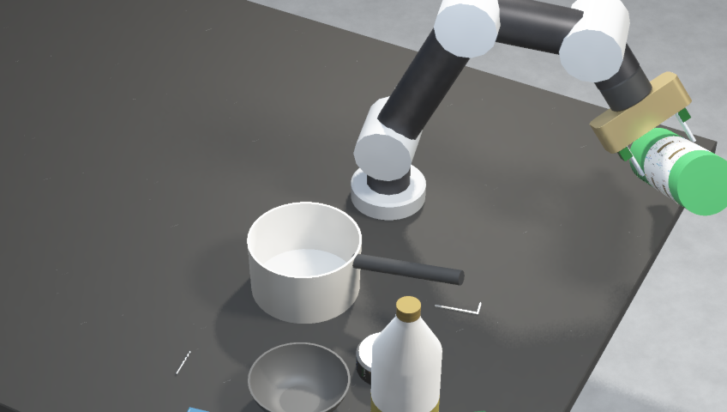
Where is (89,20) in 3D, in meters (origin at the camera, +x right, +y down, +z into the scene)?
(-0.516, -0.350, 2.893)

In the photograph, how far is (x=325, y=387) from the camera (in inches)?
85.42

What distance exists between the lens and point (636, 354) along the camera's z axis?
10.147 ft

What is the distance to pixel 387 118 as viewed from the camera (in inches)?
93.18

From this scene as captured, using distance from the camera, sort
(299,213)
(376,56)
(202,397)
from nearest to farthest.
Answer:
1. (202,397)
2. (299,213)
3. (376,56)

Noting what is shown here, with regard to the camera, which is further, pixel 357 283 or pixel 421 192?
pixel 421 192

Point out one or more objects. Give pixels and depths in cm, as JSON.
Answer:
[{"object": "bowl", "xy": [298, 378], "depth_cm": 218.4}, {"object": "bottle", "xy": [681, 171], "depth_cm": 216.3}]

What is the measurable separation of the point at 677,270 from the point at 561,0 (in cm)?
107.1

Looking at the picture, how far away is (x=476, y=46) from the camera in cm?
221.4

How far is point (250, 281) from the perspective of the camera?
2.324m

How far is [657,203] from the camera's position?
2.496 metres

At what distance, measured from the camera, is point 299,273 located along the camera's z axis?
235.6 centimetres

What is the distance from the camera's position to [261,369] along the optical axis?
216.1 cm

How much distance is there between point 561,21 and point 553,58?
5.503 ft

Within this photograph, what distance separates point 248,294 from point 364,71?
612 mm

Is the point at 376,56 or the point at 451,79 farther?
the point at 376,56

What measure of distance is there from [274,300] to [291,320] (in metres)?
0.041

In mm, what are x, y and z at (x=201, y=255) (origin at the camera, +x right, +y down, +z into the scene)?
(-253, 77, 2392)
